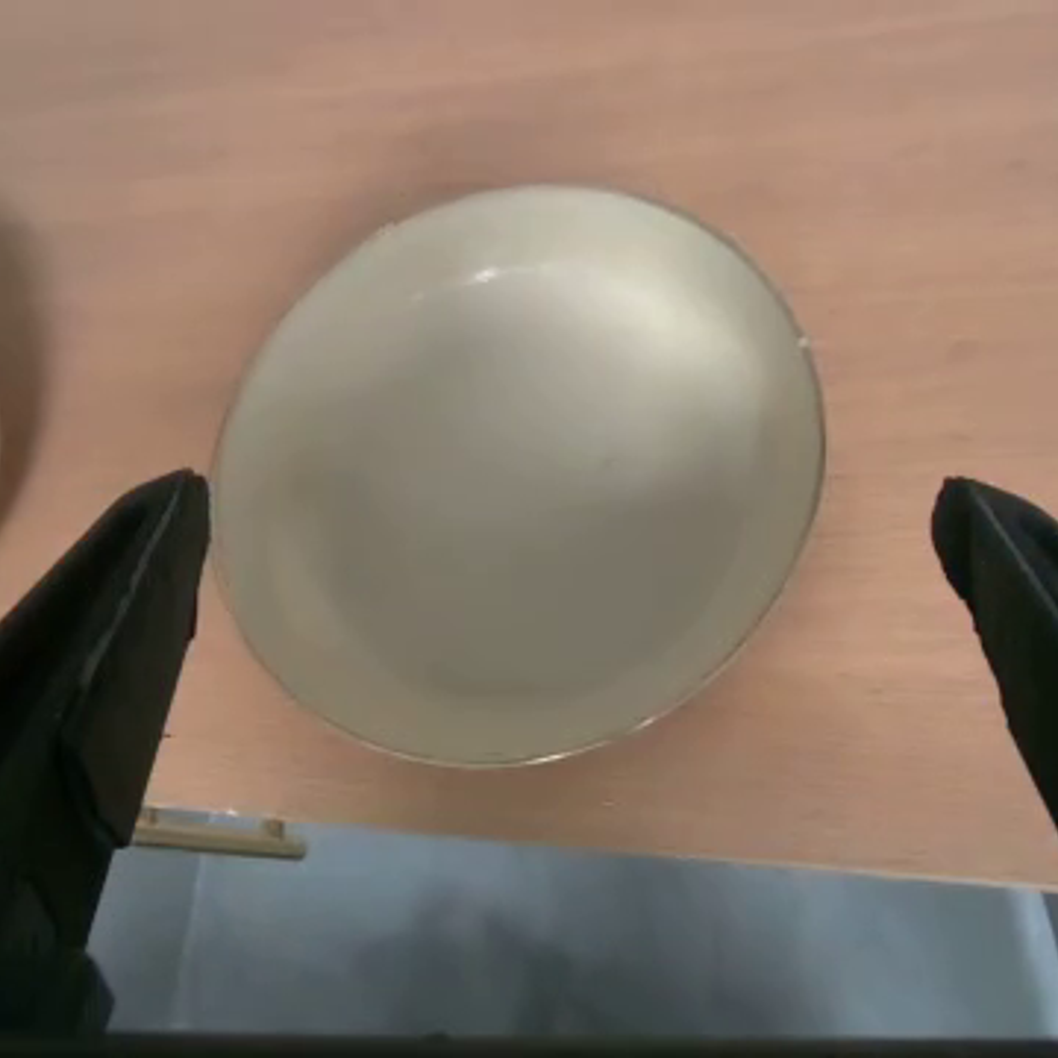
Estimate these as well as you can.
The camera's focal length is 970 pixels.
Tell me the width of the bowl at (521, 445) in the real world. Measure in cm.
14.9

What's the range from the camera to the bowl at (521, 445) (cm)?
25.4

